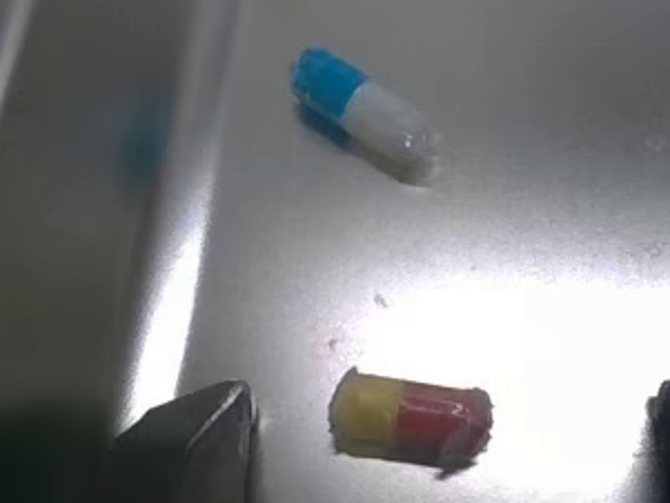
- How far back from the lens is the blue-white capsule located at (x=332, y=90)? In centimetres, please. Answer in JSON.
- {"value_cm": 11.5}
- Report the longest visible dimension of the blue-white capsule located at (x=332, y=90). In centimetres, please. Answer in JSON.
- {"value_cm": 2.3}
